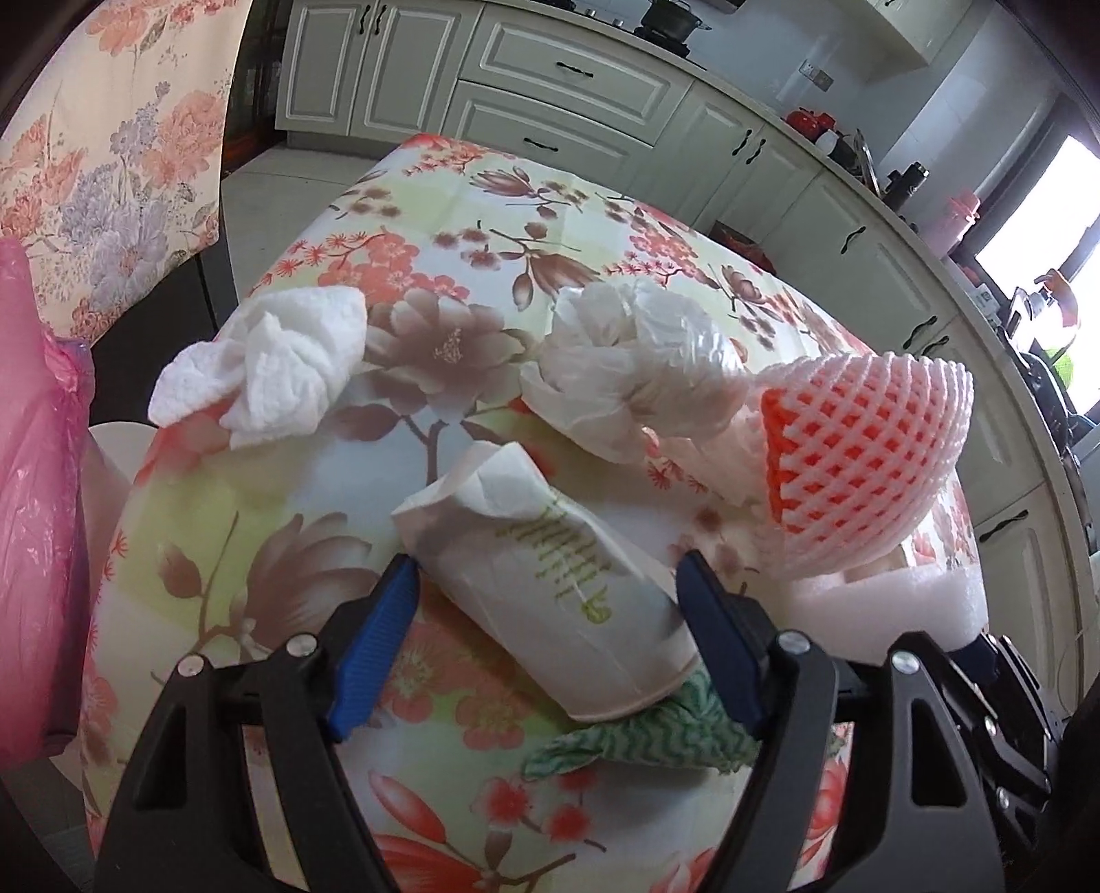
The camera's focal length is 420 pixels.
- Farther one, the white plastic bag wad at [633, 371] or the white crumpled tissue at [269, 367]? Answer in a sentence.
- Between the white plastic bag wad at [633, 371] and the white crumpled tissue at [269, 367], the one lying at greater depth is the white plastic bag wad.
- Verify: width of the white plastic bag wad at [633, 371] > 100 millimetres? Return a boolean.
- False
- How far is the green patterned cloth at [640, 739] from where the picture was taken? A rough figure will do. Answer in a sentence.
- The green patterned cloth at [640, 739] appears at a camera distance of 105 millimetres.
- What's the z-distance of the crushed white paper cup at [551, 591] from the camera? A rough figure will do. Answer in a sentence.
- The estimated depth of the crushed white paper cup at [551, 591] from the camera is 107 millimetres.
